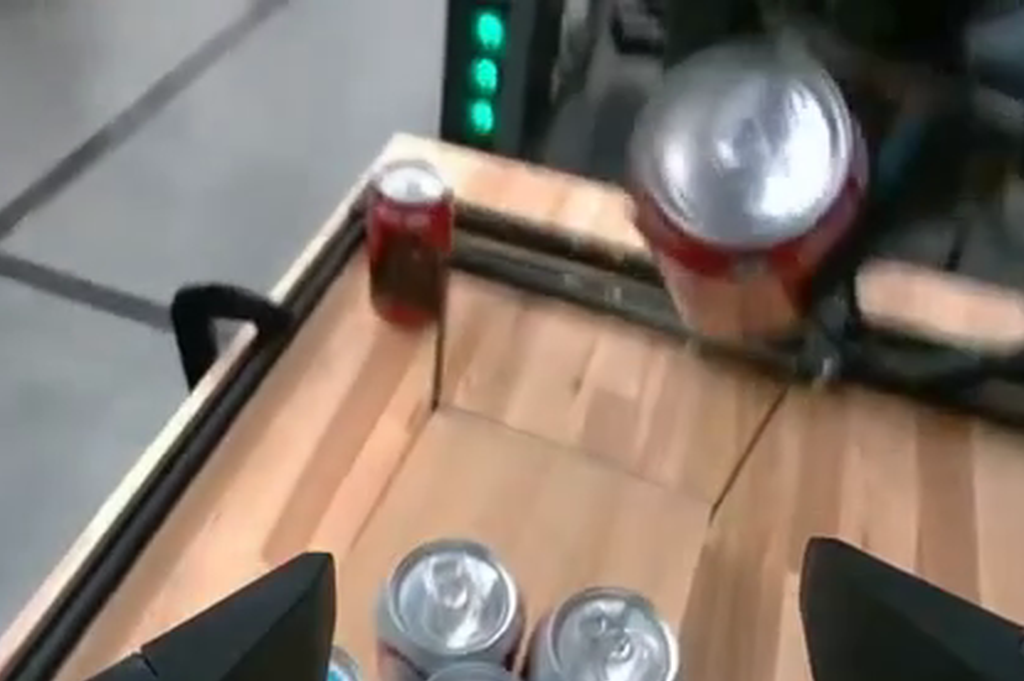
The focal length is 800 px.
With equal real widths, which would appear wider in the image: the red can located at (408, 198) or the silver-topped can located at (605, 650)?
the silver-topped can
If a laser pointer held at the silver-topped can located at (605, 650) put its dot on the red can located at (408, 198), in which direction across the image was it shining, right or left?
left
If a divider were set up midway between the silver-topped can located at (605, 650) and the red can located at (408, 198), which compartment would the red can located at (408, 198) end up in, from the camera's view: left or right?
left
